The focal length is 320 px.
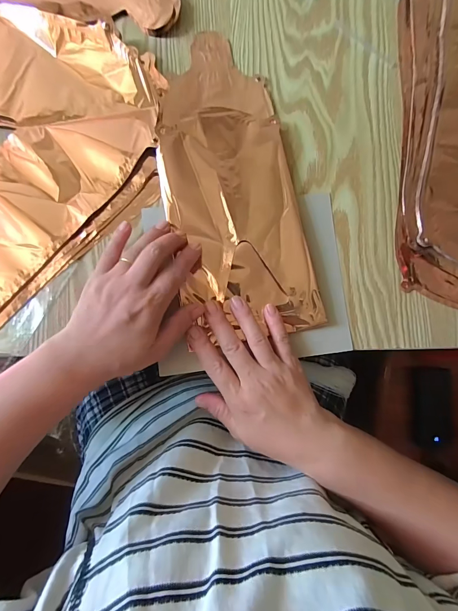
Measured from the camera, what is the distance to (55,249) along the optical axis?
0.992ft

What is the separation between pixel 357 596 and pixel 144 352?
21.1 centimetres

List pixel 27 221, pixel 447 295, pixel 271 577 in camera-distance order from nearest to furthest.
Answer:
pixel 271 577 < pixel 27 221 < pixel 447 295

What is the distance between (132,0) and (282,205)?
0.260 metres

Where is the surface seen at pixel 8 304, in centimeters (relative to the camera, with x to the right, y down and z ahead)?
(-20.2, -0.1, 29.5)

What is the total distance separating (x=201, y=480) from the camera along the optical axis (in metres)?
0.277

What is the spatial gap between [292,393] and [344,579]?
0.127 metres

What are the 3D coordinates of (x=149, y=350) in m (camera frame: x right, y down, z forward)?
(-0.068, 0.038, 0.273)

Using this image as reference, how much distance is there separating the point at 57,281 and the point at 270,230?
0.691ft

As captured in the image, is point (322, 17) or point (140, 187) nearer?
point (140, 187)

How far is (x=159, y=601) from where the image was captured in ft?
0.581

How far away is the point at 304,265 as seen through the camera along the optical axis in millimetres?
318

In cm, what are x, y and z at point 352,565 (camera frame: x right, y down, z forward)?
(7.7, 16.2, 20.1)

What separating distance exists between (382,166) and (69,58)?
33.4 centimetres

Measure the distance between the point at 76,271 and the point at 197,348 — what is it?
0.137 m

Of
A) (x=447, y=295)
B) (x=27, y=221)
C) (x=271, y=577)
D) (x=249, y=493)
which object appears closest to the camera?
(x=271, y=577)

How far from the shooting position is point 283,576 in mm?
194

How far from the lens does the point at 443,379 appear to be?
66.6 cm

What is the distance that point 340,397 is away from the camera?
539 mm

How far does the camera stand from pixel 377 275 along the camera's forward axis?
337mm

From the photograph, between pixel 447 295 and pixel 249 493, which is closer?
pixel 249 493

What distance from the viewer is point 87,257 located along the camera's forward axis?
0.310 metres

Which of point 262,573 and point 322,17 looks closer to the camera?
point 262,573
